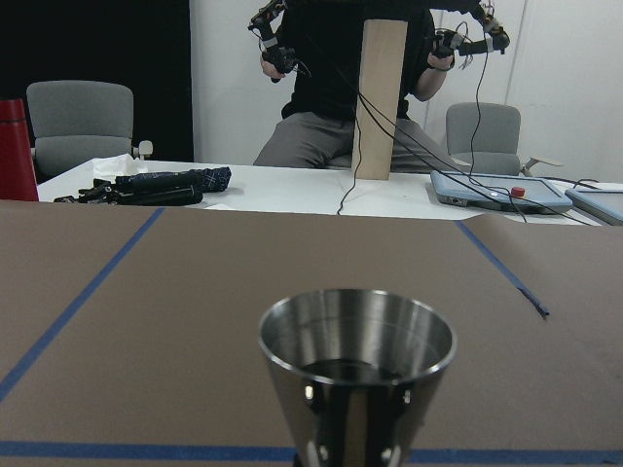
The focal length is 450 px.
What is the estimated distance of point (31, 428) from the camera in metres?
0.26

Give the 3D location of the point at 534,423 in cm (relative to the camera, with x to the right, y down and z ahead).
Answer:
(13.9, 11.7, 28.1)

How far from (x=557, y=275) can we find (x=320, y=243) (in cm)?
25.7

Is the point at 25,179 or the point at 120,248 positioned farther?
the point at 25,179

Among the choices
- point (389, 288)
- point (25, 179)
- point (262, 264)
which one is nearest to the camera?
point (389, 288)

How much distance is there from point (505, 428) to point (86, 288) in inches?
13.78

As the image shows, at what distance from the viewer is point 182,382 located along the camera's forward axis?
297 mm

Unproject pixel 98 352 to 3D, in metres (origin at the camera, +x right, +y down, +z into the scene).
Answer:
(-0.151, 0.083, 0.321)

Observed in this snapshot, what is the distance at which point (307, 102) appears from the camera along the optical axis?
153.9 cm

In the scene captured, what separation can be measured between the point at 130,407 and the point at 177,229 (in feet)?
0.97

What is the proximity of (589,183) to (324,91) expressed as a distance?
83.7 cm

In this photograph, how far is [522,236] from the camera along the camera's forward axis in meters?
0.58

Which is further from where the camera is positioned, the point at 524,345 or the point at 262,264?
the point at 262,264

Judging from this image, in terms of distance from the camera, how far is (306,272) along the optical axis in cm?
45.4

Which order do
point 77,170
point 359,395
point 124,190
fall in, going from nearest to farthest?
point 359,395 → point 124,190 → point 77,170

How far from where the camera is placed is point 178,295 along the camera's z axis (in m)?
0.40

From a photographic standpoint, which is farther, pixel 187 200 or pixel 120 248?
pixel 187 200

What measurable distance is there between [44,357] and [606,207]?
108.9 cm

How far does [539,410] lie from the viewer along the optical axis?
29.2cm

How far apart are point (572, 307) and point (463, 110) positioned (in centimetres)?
200.8

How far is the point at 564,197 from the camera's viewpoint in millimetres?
1050

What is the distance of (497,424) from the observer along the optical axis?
278 mm

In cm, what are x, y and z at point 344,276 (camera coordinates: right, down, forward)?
(3.2, 4.1, 45.2)
